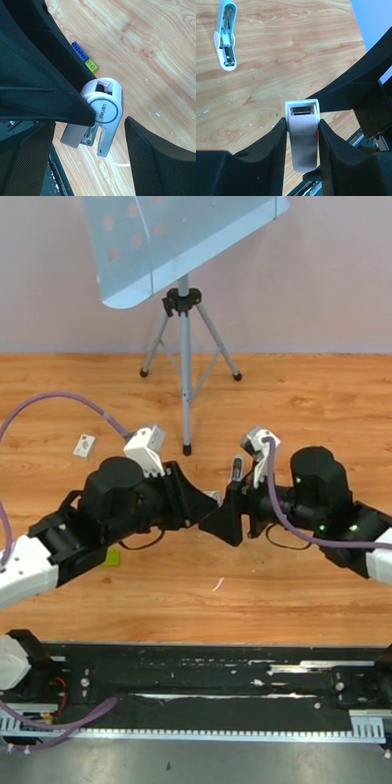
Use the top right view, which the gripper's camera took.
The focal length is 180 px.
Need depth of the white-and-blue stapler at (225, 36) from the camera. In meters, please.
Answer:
That's 0.305 m.
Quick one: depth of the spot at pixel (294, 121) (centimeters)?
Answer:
13.0 cm or so.
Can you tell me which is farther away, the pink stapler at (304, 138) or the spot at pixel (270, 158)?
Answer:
It's the pink stapler at (304, 138).
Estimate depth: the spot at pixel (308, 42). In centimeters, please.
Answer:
46.0 cm, roughly.
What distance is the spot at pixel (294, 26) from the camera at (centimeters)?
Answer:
Estimated at 43.8 cm.
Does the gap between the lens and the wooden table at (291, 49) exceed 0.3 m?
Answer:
yes
